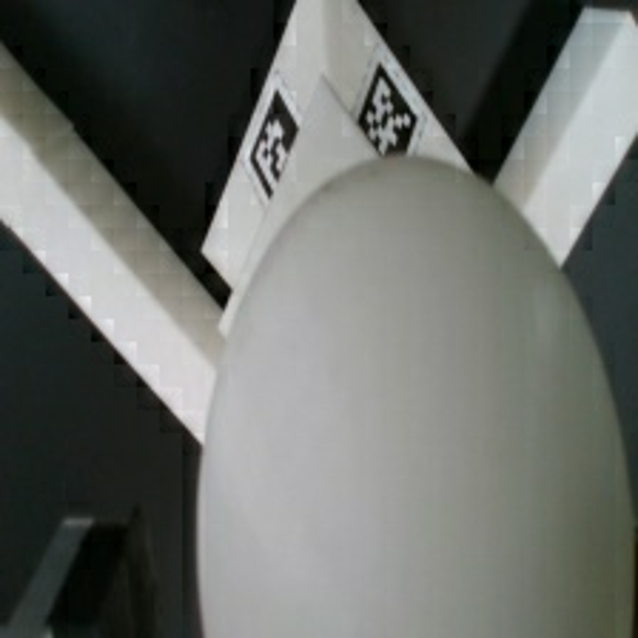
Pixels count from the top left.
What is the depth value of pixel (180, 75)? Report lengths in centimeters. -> 18.7 cm
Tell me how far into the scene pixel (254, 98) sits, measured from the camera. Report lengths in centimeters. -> 18.8 cm
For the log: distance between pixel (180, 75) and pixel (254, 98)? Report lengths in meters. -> 0.031 m
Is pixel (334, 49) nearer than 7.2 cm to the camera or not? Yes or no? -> No
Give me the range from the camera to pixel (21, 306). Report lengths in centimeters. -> 20.9 cm
